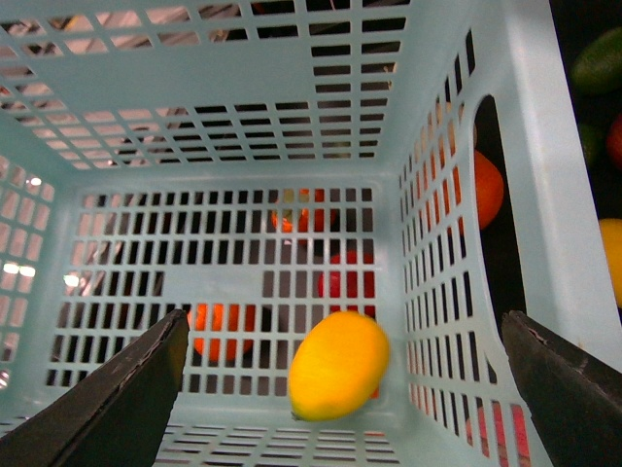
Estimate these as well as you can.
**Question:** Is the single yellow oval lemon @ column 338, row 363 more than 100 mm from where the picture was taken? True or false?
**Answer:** True.

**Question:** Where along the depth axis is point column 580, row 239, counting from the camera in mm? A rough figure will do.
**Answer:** 124 mm.

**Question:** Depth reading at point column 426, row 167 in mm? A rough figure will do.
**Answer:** 259 mm.

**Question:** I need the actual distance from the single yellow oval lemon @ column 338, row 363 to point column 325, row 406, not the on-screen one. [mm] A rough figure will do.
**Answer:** 30 mm.

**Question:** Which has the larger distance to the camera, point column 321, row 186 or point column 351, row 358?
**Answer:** Point column 321, row 186.

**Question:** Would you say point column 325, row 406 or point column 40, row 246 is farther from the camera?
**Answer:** Point column 40, row 246.

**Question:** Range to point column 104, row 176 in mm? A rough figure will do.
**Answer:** 369 mm.

